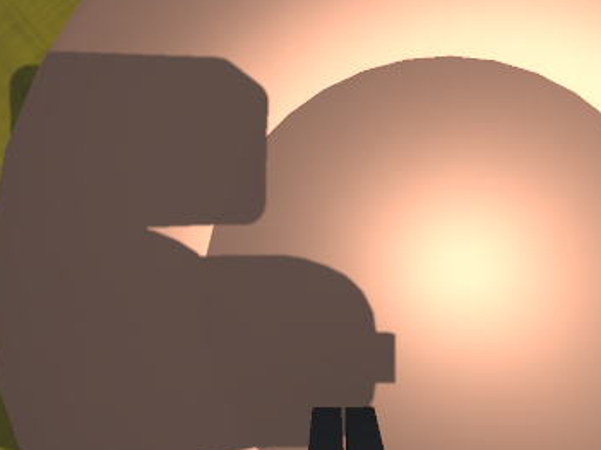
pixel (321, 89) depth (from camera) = 121 millimeters
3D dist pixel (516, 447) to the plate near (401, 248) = 77 millimeters
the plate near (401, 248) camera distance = 120 millimeters
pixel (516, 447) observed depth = 117 millimeters
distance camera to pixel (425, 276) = 119 millimeters
